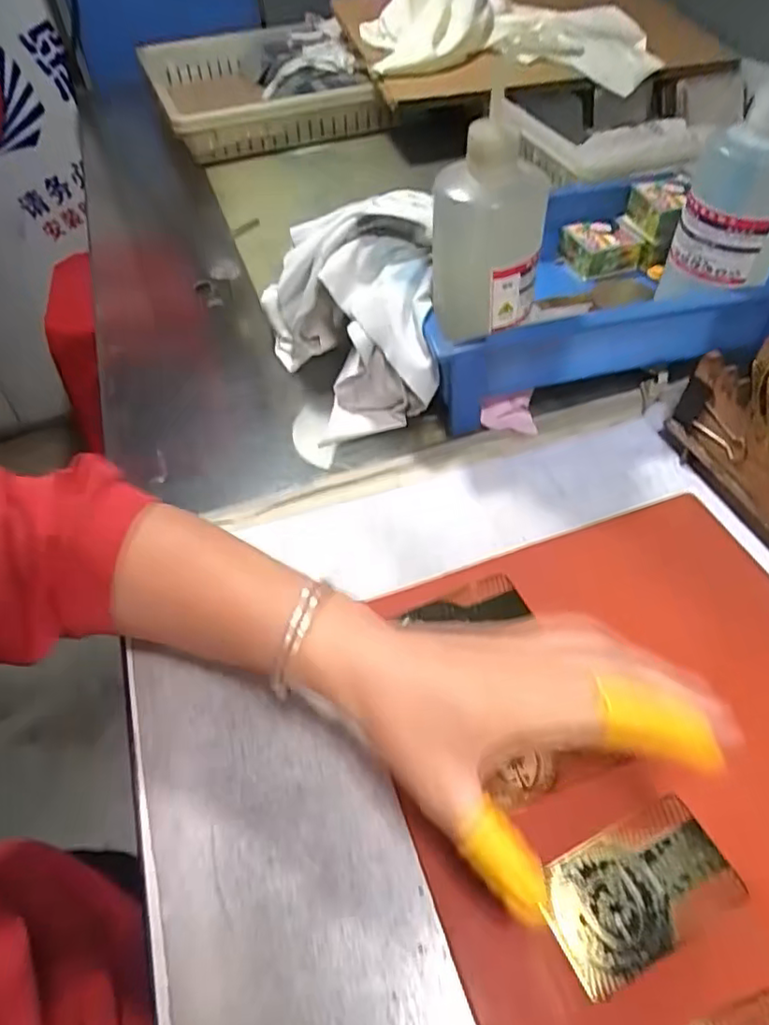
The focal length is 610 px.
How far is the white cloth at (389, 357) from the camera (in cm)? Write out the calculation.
Opposite edges: (318, 217), (329, 467)
Actual size ≈ 19.9 cm
Apparent size = √((329 - 318)² + (467 - 217)²) = 250 px
Distance from the camera = focal length × actual size / apparent size = 610 × 19.9 / 250 = 48.6 cm
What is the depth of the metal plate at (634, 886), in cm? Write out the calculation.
Opposite edges: (558, 946), (711, 838)
Actual size ≈ 8.4 cm
Apparent size = √((711 - 558)² + (946 - 838)²) = 187 px
Distance from the camera = focal length × actual size / apparent size = 610 × 8.4 / 187 = 27.4 cm
